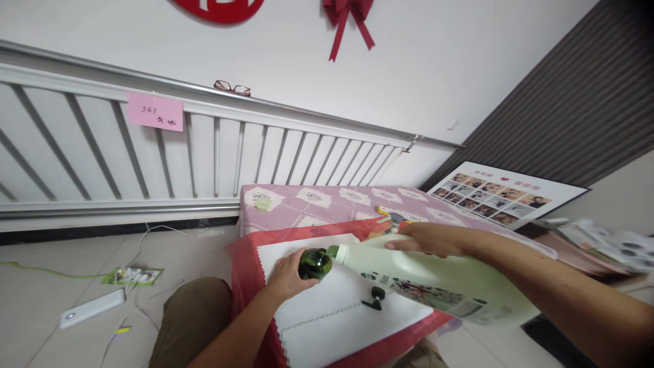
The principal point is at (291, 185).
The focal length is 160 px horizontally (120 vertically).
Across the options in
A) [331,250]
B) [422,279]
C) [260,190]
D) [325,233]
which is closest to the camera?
[422,279]

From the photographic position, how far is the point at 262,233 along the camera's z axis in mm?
565

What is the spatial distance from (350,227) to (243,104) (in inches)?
31.17

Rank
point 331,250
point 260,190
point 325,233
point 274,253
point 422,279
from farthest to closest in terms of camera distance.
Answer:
point 260,190
point 325,233
point 274,253
point 331,250
point 422,279

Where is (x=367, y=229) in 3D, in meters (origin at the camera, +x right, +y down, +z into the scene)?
(0.335, 0.258, 0.708)

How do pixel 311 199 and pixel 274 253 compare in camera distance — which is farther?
pixel 311 199

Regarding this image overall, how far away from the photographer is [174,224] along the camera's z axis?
1018 millimetres

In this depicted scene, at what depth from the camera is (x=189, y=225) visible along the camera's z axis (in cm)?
106.3

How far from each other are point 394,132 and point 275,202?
93.4 centimetres

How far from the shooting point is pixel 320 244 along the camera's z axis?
1.781ft

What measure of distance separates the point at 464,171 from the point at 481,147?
0.272 meters

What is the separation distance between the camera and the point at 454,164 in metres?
1.455

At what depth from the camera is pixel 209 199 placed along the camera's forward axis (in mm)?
906

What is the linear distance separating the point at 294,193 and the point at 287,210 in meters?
0.197

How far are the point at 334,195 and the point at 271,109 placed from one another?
2.223 feet

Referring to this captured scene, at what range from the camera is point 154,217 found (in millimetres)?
933

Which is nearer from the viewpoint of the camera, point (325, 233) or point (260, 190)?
point (325, 233)

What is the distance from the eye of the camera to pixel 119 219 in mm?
876

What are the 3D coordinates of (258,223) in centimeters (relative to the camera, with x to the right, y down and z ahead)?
(-12.5, 19.3, 60.0)

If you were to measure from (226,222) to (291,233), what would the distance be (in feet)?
2.621

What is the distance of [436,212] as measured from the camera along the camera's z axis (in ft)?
3.374

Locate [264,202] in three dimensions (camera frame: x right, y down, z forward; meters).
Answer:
(-0.119, 0.104, 0.707)
